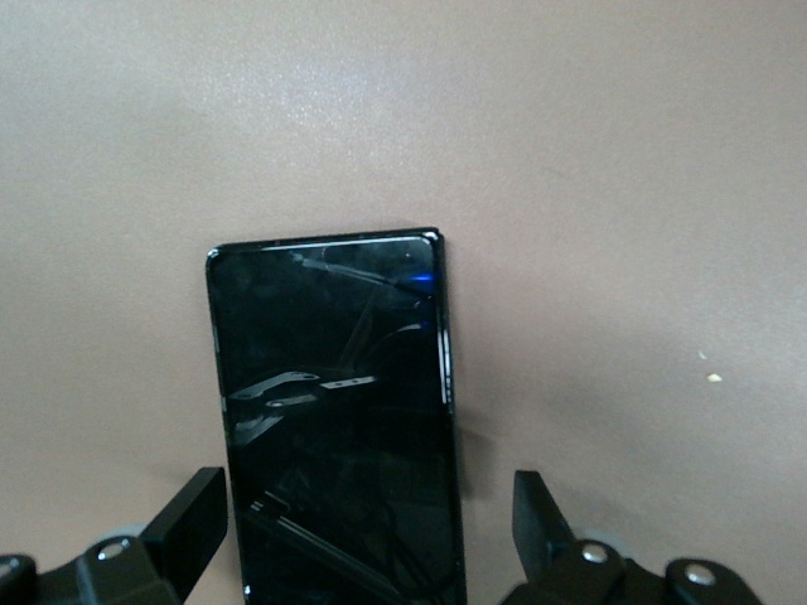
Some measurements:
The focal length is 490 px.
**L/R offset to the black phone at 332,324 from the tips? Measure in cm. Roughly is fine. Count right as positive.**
-1

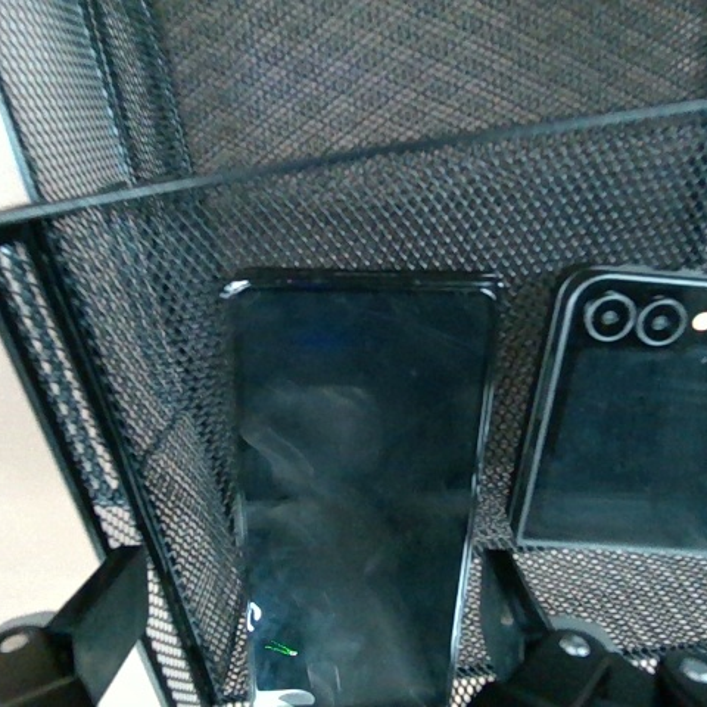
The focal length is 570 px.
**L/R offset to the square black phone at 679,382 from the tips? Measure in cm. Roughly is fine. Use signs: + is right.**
9

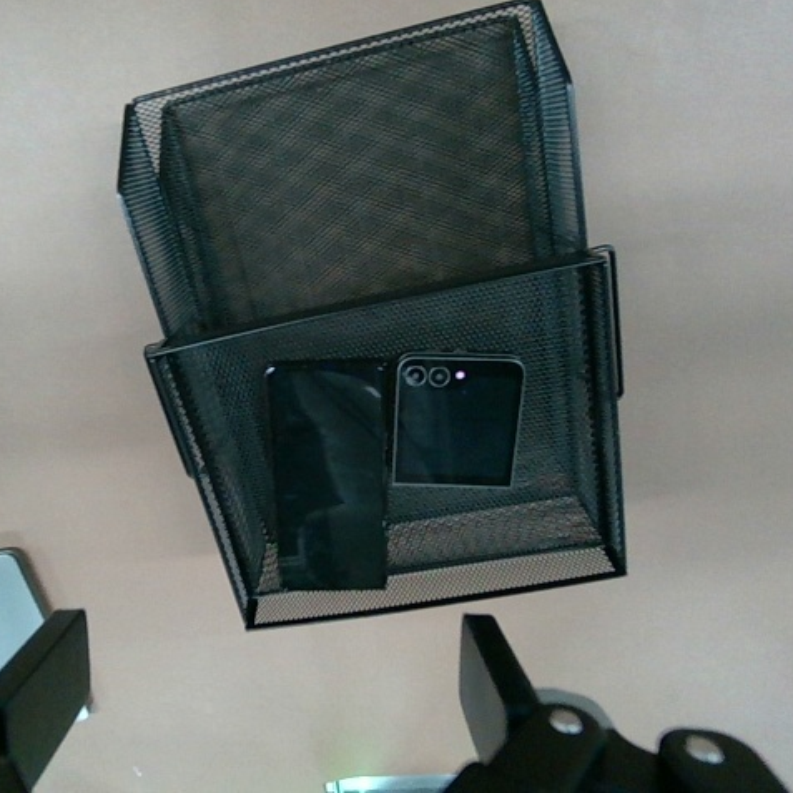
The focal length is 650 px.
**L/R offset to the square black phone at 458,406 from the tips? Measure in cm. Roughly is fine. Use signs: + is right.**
9

